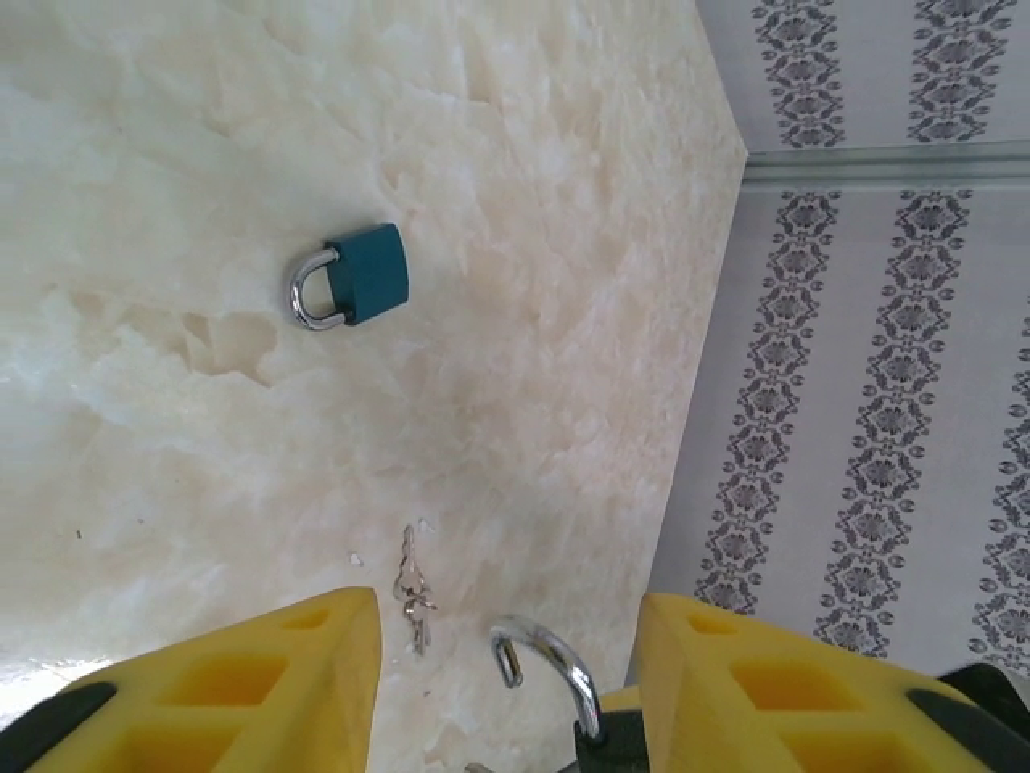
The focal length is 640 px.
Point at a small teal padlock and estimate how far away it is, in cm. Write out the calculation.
Location: (366, 266)
Opposite edges: (336, 239), (360, 323)
Apparent size = √((360 - 336)² + (323 - 239)²) = 87 px
True size ≈ 3.6 cm
Depth = focal length × true size / apparent size = 640 × 3.6 / 87 = 26.5 cm
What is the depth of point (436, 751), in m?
0.40
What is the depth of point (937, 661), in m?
0.63
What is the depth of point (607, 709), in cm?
15.2
